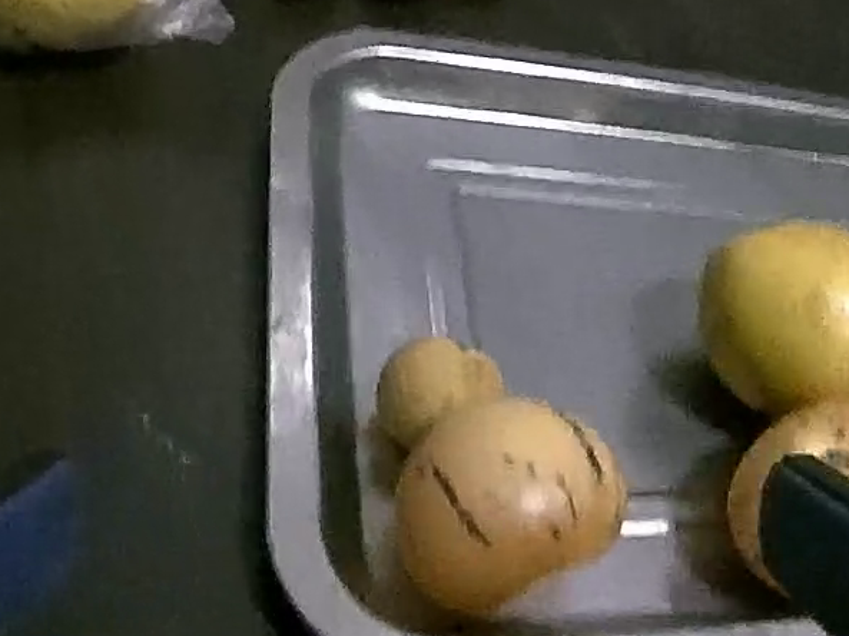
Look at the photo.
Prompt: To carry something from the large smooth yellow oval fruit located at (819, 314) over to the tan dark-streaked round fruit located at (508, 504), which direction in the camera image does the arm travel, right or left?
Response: left

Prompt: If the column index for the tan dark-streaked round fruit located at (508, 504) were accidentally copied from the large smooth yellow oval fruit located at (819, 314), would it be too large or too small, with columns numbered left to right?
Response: too large

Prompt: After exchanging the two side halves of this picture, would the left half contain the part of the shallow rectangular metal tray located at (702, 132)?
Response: yes

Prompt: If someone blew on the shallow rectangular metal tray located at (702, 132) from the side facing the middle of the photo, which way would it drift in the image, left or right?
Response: right

